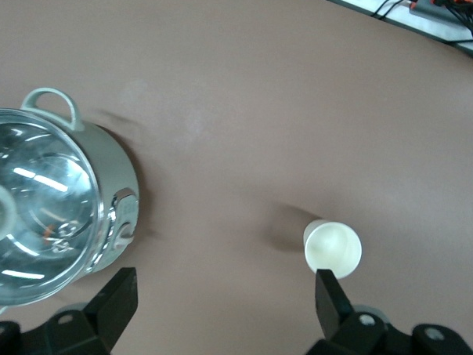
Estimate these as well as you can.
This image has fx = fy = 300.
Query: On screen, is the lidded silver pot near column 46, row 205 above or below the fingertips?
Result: The lidded silver pot near column 46, row 205 appears above the fingertips in the frame.
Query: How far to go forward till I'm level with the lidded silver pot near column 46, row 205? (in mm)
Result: I'd say 289 mm.
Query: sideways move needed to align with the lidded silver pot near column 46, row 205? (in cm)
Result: Approximately 29.0 cm to the left.
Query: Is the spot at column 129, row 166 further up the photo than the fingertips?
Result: Yes.
